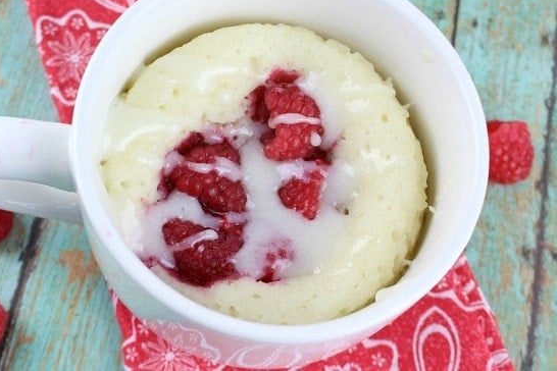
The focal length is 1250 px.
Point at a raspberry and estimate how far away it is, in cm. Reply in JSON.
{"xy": [286, 117], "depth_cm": 32.7}
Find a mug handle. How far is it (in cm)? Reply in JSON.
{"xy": [13, 166], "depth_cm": 31.1}
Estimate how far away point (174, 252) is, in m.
0.322
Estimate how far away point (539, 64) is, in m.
0.429
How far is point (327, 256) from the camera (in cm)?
32.4
